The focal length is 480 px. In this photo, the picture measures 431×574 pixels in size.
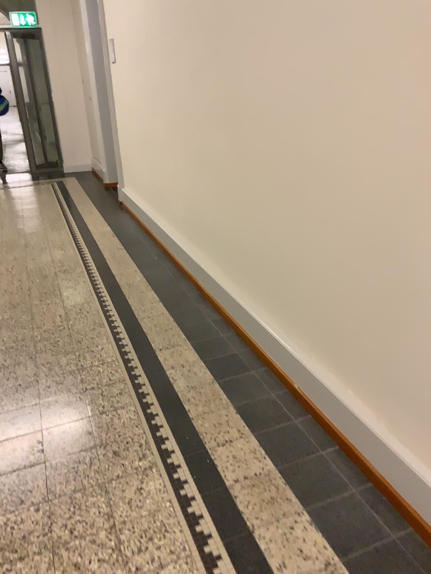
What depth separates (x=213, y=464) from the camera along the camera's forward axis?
1.80m

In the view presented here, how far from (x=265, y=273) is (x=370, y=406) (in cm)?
87

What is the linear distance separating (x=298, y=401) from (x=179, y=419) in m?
0.53

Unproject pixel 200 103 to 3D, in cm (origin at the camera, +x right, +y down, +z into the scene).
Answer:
(-9, -104, 280)

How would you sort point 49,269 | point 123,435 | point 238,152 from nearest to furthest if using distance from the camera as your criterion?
1. point 123,435
2. point 238,152
3. point 49,269

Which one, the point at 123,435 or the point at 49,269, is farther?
the point at 49,269

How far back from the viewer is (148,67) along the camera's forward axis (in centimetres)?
378

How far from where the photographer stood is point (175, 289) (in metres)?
3.30

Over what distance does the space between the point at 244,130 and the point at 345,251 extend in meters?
0.92

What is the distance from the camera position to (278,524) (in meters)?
1.55

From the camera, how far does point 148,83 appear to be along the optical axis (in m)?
3.85

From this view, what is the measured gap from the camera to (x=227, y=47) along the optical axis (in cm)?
231

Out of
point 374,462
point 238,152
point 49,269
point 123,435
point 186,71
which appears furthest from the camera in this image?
point 49,269

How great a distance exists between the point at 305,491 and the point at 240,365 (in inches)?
33.1

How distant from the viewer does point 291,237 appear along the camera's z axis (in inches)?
80.2

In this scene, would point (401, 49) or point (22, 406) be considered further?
point (22, 406)

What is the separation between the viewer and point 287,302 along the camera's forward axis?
2193mm

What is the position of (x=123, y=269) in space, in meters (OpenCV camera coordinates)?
(-0.71, -0.09, 3.70)

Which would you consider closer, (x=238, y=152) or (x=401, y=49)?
(x=401, y=49)

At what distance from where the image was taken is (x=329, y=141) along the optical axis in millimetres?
1653

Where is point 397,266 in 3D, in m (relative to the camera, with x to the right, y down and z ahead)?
(0.55, -0.04, 1.44)

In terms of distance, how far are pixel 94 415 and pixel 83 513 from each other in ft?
1.73

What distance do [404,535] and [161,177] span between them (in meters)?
3.11
